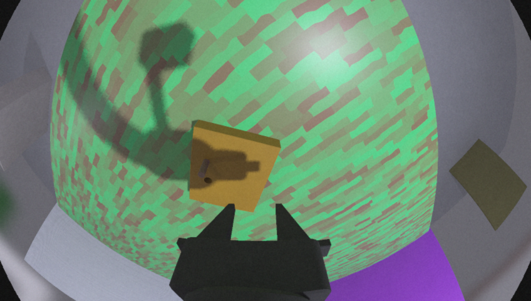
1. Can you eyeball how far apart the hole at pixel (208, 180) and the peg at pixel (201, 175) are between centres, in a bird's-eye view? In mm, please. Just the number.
28
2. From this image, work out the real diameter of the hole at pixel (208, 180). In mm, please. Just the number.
10
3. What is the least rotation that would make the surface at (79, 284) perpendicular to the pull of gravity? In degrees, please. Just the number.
90
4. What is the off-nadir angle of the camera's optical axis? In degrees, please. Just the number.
33
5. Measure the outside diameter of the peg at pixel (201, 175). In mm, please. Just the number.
7
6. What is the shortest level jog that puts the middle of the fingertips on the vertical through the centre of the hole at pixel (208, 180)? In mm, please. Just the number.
62
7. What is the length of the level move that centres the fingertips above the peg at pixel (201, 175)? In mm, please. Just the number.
54
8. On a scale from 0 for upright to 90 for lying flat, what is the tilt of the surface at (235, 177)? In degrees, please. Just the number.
90
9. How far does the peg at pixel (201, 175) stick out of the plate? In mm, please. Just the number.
23
